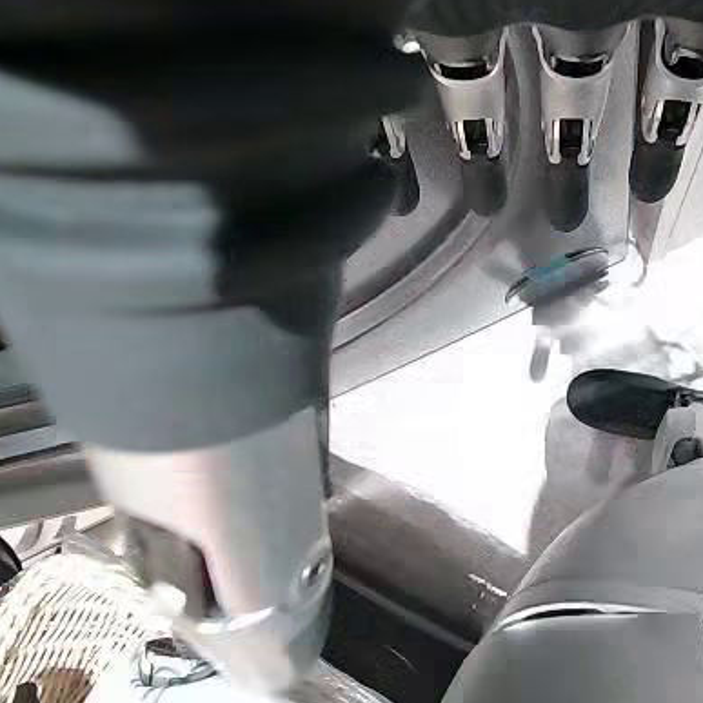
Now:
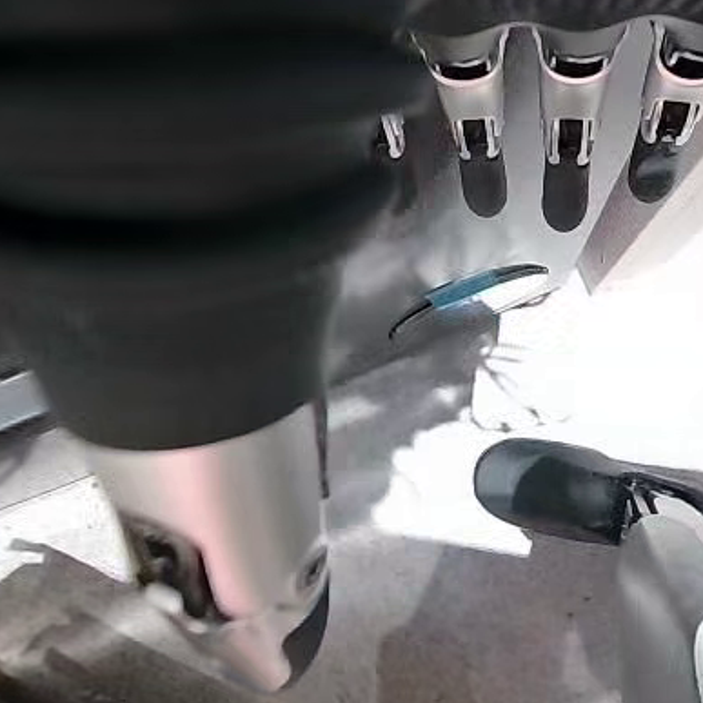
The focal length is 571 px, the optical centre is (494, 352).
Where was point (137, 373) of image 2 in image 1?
on the gripper
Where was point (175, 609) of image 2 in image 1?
on the gripper
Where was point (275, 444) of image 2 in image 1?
on the gripper
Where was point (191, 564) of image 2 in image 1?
on the gripper
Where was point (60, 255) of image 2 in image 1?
on the gripper
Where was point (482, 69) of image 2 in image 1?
on the gripper
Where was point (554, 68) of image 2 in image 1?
on the gripper
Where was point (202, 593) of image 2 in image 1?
on the gripper
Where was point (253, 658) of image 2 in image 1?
on the gripper
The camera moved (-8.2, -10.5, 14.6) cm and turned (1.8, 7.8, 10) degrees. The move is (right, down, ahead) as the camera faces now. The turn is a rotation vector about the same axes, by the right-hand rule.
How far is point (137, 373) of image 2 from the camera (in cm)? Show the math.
In image 1: it moves with the camera, so can't triangulate
Depth ≈ 6.4 cm
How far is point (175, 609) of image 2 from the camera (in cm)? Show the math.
In image 1: it moves with the camera, so can't triangulate
Depth ≈ 9.2 cm
